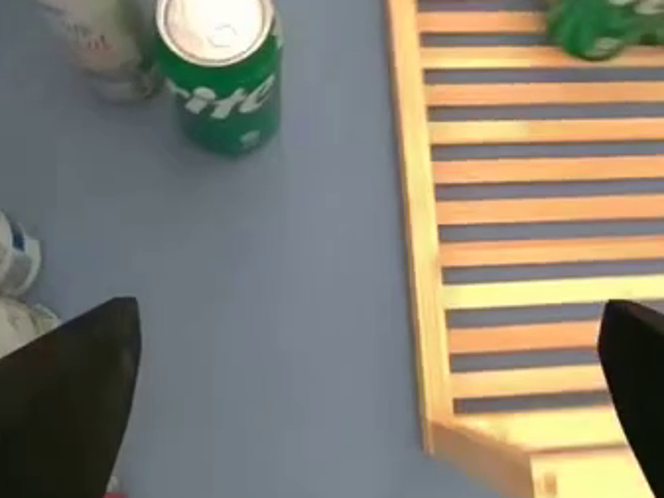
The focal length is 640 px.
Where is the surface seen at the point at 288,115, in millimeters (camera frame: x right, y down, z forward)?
(-29, -89, 420)

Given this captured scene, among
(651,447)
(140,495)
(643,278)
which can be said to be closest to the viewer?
(651,447)

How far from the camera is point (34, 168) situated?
39.9 cm

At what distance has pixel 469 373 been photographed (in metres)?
0.40

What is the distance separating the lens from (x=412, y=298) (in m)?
0.40

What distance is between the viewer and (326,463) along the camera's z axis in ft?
1.25

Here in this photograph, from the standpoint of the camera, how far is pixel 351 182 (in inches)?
16.35

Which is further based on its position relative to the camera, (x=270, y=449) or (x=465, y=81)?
(x=465, y=81)

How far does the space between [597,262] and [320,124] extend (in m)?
0.20

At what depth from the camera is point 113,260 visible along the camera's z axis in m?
0.39

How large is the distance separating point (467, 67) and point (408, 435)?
0.25 m

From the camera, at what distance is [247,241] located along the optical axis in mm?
402

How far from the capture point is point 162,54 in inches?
12.11

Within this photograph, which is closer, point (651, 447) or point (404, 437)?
point (651, 447)

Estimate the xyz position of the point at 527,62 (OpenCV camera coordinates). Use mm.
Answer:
(136, -131, 442)

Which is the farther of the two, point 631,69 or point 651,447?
point 631,69

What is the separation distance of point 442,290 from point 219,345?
0.14m

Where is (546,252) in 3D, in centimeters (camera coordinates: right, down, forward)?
(13.9, 0.2, 41.7)

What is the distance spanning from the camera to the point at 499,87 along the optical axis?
43.6cm

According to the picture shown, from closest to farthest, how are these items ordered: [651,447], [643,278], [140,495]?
1. [651,447]
2. [140,495]
3. [643,278]

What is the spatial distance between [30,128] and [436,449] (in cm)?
32.0

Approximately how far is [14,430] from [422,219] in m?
0.34

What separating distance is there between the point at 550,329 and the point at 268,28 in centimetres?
25.2
